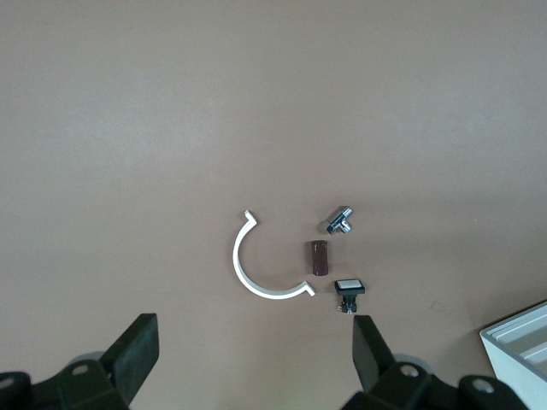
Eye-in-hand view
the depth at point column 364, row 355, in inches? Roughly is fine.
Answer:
I'd say 5 inches.
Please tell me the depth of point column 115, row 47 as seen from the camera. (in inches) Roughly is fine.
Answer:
Its depth is about 22 inches.
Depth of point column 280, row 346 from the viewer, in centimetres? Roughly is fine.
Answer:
Looks like 65 centimetres.
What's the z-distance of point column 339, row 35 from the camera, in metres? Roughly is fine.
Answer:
Its depth is about 0.57 metres.
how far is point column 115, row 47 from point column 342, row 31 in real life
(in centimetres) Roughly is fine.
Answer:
Around 39 centimetres, point to point.
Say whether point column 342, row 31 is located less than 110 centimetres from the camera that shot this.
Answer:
yes
